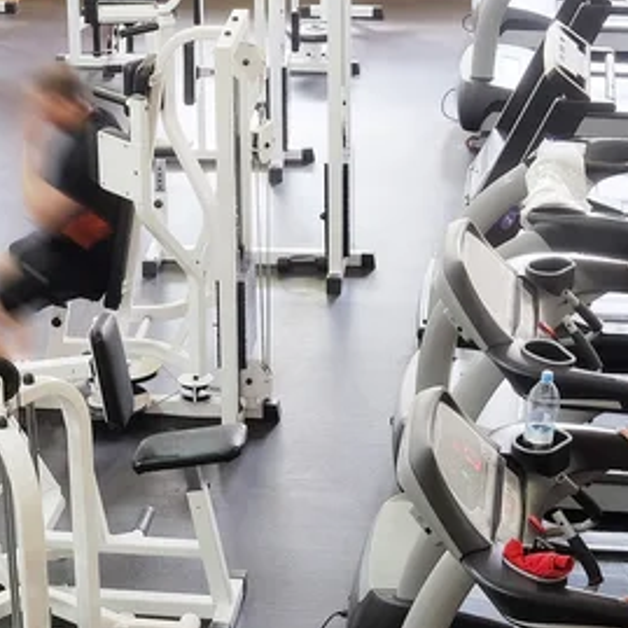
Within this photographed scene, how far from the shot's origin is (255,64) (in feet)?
18.3

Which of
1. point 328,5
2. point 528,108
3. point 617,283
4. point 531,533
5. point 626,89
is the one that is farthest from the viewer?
point 626,89

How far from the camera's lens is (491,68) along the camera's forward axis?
8.58m

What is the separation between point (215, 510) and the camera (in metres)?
5.61

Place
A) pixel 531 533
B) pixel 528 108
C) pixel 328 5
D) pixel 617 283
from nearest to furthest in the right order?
1. pixel 531 533
2. pixel 617 283
3. pixel 528 108
4. pixel 328 5

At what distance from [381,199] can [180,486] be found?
2751mm

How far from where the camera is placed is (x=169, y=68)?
6.14 metres

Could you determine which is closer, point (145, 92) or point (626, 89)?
point (145, 92)

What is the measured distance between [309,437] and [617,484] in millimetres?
1241

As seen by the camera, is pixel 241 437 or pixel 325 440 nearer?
pixel 241 437

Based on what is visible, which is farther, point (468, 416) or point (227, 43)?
point (227, 43)

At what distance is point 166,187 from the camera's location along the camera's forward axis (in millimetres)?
8311

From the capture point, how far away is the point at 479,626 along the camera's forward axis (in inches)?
174

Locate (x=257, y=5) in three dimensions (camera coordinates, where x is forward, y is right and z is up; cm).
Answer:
(732, -21, 116)

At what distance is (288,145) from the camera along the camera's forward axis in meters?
8.78

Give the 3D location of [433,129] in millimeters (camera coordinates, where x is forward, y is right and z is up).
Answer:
(9188, 563, 872)

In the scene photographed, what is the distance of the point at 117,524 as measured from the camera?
18.1ft

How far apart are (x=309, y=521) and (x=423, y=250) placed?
2310 millimetres

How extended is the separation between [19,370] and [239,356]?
2.11 meters

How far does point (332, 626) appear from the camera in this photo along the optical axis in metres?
4.94

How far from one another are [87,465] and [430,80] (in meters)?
6.44

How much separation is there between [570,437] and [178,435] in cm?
124

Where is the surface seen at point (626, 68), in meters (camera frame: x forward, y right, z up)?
(8.85, 1.43, 1.12)
